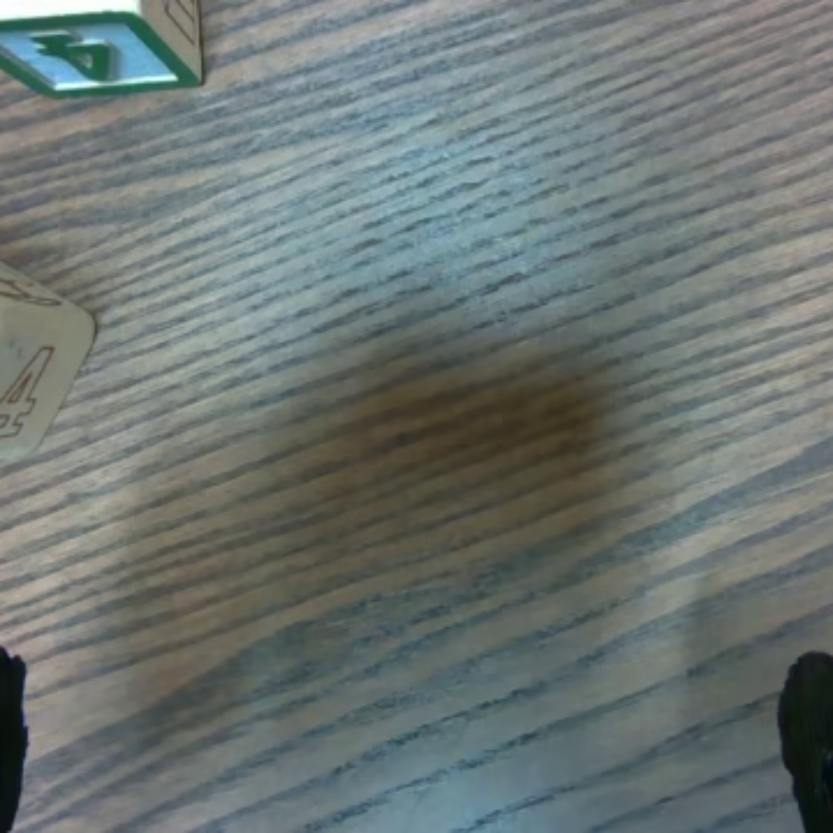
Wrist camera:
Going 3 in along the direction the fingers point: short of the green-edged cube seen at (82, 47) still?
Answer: No.
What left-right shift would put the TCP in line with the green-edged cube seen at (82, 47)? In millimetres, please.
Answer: Left: 53 mm.
